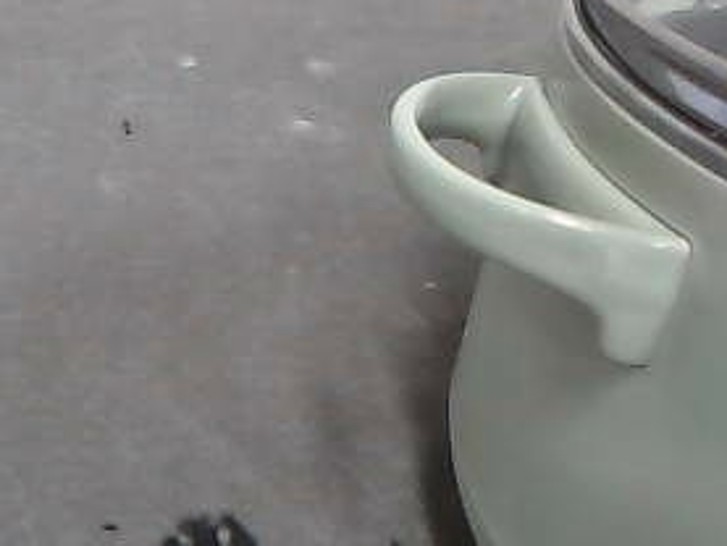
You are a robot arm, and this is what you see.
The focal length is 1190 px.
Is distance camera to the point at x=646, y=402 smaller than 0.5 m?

Yes

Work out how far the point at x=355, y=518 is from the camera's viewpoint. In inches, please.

Its depth is about 12.3 in.

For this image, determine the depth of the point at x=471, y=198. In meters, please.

The point at x=471, y=198 sits about 0.209 m away.

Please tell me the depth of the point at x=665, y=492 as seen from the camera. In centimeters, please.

21.8 cm from the camera.

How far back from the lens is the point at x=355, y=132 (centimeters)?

Roughly 52.6 cm from the viewpoint.

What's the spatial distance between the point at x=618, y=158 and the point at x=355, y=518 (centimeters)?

13.5 cm

